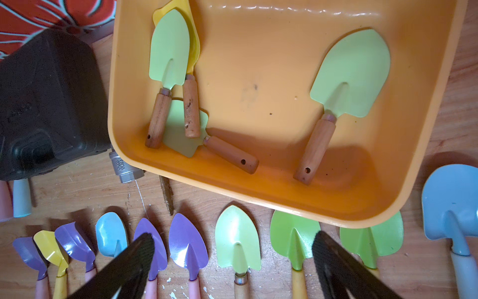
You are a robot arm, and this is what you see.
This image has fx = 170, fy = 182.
If someone pokes the right side of the brown handle at (229, 153) from the camera's perspective, does it slide closer or farther with respect to the shovel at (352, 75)?
Answer: Farther
To switch this shot from landscape to portrait, suppose you rotate it a quarter turn to the left, counterclockwise. Would the shovel then sit below or above the brown handle at (229, 153)?
Answer: Above
Hand placement for shoving the yellow handle at (299, 290) toward the gripper: right or left side of it, from the camera's view?
Answer: Right
If this image were rotated 180 degrees, which side of the yellow handle at (299, 290) would the gripper be on, right or left?
Answer: Right
